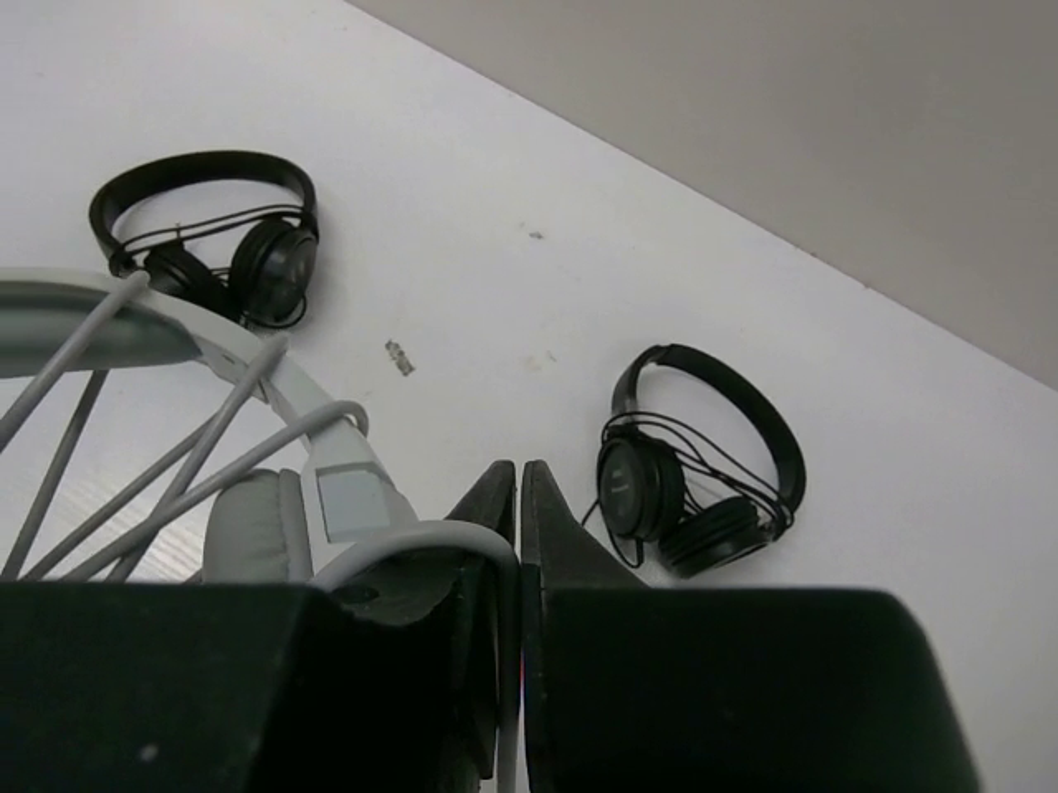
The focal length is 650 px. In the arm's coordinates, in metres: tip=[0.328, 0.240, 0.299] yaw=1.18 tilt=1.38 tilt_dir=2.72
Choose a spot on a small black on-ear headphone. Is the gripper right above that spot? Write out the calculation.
Small black on-ear headphone: at (648, 504)
Spot straight below the gripper: (451, 646)
Gap right in the picture ≈ 0.112 m
Gap up in the picture ≈ 0.080 m
Picture right, in the arm's axes = (cos(yaw), sin(yaw)) = (cos(1.18), sin(1.18)) = (0.381, 0.925)
Picture up, in the arm's axes = (-sin(yaw), cos(yaw)) = (-0.925, 0.381)
Move = gap right · picture right + gap up · picture up = 0.112 · (0.381, 0.925) + 0.080 · (-0.925, 0.381) = (-0.031, 0.134) m
New position = tip + move = (0.328, 0.240) + (-0.031, 0.134) = (0.297, 0.374) m
Length of the move = √((-0.031)² + 0.134²) = 0.138 m
Lined up (within 0.02 m)? 0.138 ≥ 0.02, so no
